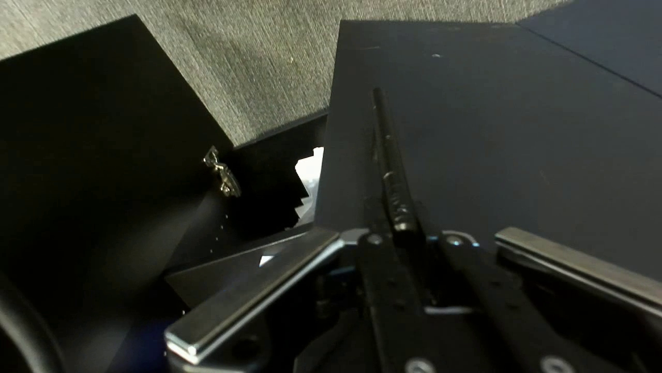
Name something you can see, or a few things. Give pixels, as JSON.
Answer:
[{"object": "handle", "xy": [388, 145]}, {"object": "door", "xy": [481, 129]}]

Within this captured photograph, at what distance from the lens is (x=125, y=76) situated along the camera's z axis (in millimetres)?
650

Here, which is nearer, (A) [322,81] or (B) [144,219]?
(B) [144,219]

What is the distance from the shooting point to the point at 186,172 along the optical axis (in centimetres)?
70.2

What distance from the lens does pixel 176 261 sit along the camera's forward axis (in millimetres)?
580

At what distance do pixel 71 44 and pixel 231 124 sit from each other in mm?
441

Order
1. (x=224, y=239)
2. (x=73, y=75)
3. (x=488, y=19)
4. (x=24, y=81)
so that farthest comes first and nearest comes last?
1. (x=488, y=19)
2. (x=224, y=239)
3. (x=73, y=75)
4. (x=24, y=81)

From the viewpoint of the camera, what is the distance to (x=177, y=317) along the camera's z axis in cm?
53.7

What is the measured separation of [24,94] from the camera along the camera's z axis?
467 mm

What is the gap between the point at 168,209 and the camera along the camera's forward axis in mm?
619

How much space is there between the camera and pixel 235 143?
101.9cm

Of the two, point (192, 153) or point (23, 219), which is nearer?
point (23, 219)

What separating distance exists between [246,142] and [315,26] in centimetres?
32.2

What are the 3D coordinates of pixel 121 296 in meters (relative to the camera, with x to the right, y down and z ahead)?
(-0.264, 0.137, 0.477)

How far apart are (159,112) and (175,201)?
7.02 inches

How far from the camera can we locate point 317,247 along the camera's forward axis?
0.397ft

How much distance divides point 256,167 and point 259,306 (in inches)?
31.47

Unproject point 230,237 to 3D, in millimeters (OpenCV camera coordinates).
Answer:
(-197, 97, 742)
